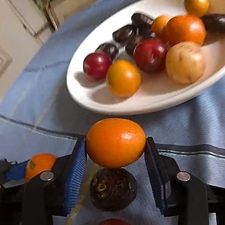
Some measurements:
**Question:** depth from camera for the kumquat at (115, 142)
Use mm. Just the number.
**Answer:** 108

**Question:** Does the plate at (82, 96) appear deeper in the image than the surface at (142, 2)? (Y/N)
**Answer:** N.

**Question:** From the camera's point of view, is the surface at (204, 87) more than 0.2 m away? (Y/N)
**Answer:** N.

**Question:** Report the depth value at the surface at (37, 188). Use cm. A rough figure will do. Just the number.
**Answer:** 7

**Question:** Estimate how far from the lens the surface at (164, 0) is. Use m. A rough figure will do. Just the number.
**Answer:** 0.27

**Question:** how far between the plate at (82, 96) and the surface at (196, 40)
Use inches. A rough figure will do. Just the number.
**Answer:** 6

